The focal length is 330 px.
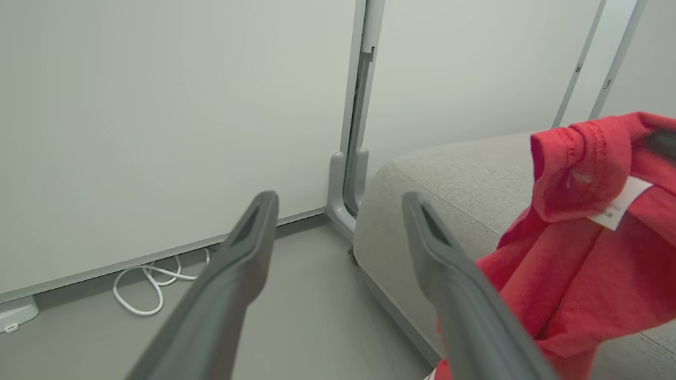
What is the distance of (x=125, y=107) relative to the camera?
1.788 ft

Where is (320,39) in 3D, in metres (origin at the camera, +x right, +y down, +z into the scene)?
(-0.035, -0.314, 0.671)

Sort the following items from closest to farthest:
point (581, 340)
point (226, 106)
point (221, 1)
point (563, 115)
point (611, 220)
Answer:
point (611, 220) < point (581, 340) < point (221, 1) < point (226, 106) < point (563, 115)

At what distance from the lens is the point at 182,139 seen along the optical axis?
61.9 centimetres

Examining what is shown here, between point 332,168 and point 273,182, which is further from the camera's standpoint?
point 332,168

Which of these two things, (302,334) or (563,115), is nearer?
(302,334)

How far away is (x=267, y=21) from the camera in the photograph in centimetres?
59.8

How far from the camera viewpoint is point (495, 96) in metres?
1.068

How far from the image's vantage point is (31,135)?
494 millimetres

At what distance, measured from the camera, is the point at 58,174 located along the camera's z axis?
1.764 ft

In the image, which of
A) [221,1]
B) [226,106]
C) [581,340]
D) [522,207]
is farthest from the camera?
[226,106]

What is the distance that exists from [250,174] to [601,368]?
0.658 metres

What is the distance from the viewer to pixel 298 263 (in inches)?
32.18

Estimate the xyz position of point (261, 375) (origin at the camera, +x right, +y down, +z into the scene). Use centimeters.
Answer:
(-13.0, 32.0, 57.0)

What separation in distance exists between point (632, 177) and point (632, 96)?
139.6cm

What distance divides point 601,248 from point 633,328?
1.80 inches

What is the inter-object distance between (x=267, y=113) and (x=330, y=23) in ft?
0.754

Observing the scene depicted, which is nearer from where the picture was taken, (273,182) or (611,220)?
(611,220)

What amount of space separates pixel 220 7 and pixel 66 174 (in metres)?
0.382

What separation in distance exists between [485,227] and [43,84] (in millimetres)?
664

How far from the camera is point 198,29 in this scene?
547 mm

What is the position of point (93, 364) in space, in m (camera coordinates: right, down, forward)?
(-0.416, 0.297, 0.560)

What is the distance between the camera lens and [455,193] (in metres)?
0.479
